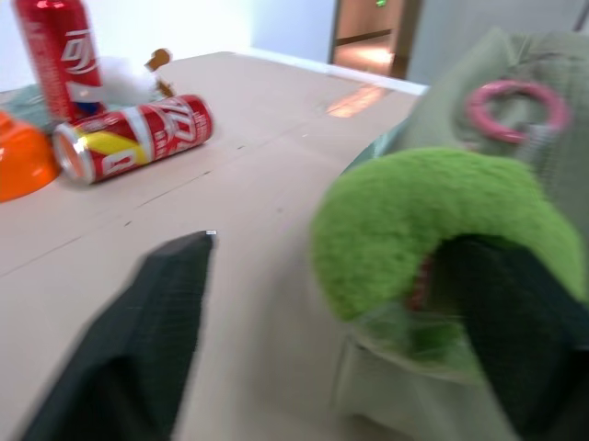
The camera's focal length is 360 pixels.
(1) The surface at (329,140) or the green plush keychain at (432,233): which one is farther away from the camera?
Solution: The surface at (329,140).
(2) The surface at (385,84) or the surface at (536,44): which one is farther away from the camera?
Solution: The surface at (385,84).
(3) The surface at (395,85) or the surface at (508,195): which one is farther away from the camera?
Solution: The surface at (395,85).
(4) The surface at (413,243) or the surface at (120,229): which one is farther away from the camera?
Solution: The surface at (120,229).
(5) Roughly how far is the surface at (385,84) from the green plush keychain at (432,233) in the actual scene in inches? Round it.
Solution: Around 27 inches.
